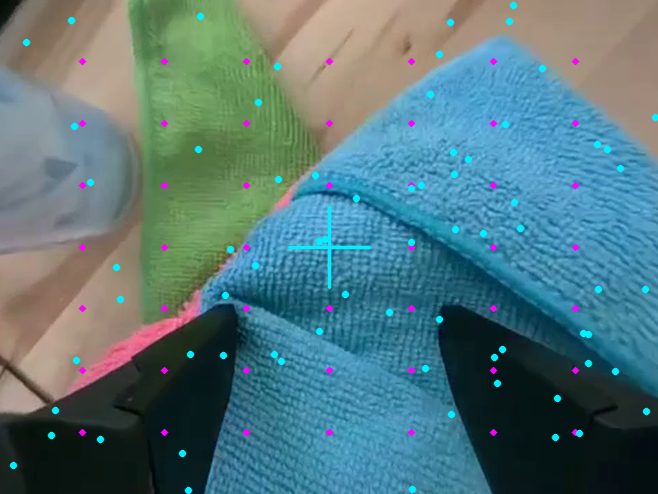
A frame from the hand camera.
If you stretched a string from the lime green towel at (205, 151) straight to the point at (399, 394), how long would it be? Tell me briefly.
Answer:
Roughly 10.3 centimeters in a straight line.
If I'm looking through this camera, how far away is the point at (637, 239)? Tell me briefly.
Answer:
10.2 centimeters from the camera.
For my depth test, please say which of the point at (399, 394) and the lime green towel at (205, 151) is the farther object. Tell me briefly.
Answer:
The lime green towel at (205, 151), by depth.
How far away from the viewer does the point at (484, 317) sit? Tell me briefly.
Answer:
Roughly 10.8 centimeters.
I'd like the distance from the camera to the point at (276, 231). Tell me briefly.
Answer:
The camera is 10.7 centimeters from the point at (276, 231).
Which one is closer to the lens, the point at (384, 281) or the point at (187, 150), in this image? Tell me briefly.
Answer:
The point at (384, 281), by the look of it.
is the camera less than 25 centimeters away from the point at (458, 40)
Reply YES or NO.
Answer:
YES
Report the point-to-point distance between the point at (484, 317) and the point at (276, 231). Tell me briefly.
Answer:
Just about 5.4 centimeters.
